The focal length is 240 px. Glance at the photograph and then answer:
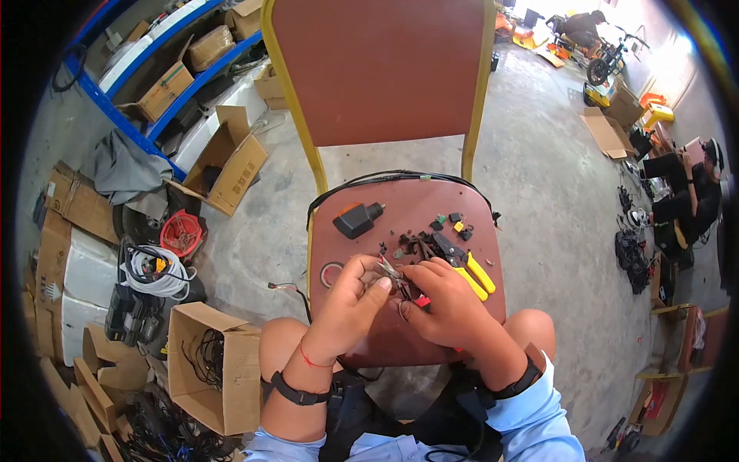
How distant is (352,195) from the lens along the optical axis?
507 mm

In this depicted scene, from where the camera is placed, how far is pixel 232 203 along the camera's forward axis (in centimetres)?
100.2

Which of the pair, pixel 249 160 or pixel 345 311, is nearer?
pixel 345 311

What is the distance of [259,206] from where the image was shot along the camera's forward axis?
102.2cm

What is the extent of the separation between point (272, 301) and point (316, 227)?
0.568 meters

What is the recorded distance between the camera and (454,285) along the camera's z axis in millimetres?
259

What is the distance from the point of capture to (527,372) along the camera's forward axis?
0.226m

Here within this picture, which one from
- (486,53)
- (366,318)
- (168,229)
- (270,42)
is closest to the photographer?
(366,318)

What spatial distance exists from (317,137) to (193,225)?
3.033 ft

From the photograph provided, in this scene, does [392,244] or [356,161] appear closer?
[392,244]

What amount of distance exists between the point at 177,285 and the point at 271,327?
2.029 ft

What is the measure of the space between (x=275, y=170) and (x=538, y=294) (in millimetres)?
1356

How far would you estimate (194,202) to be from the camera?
1.003 m

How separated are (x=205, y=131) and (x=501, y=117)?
1.654 metres

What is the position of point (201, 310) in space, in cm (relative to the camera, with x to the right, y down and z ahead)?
(-62.1, 27.0, 64.4)

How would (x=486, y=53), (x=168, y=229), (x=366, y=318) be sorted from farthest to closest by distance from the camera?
(x=168, y=229)
(x=486, y=53)
(x=366, y=318)

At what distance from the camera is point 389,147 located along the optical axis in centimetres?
107.4

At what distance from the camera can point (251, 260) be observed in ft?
3.114

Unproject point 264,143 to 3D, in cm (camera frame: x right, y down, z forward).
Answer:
(-62.2, -50.8, 114.6)

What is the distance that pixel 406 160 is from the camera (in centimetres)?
102.8

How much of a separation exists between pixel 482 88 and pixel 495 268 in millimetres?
354

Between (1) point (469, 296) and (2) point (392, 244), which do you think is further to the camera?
(2) point (392, 244)

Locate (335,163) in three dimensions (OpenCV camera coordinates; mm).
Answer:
(-186, -336, 1067)
